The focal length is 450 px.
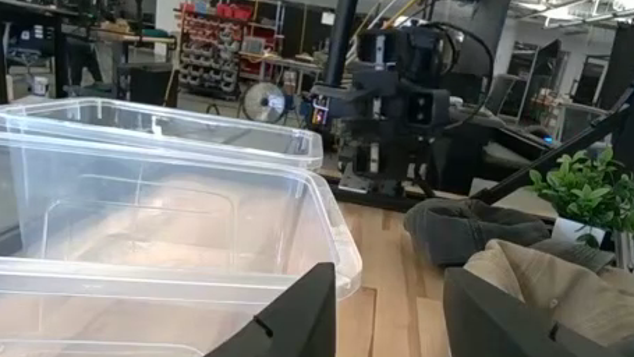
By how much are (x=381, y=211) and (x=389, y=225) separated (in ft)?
0.192

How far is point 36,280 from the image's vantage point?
186mm

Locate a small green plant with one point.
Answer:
[588, 191]

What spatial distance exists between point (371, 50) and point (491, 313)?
0.615 m

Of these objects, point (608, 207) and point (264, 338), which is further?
point (608, 207)

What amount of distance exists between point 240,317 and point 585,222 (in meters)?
0.544

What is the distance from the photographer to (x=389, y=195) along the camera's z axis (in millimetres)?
757

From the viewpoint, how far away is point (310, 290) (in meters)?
0.088

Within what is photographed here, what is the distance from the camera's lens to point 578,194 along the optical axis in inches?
22.80

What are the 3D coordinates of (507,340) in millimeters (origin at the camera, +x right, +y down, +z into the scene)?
(31, 26, 70)

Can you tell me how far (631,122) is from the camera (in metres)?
0.640

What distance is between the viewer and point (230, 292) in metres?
0.194

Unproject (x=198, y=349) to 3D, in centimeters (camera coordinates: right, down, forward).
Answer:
(-5.7, 8.3, 22.0)

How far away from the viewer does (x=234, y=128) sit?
1.430 feet

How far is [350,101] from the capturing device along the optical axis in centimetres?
59.4

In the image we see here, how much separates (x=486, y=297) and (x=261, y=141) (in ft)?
1.200

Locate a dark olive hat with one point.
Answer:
(463, 223)
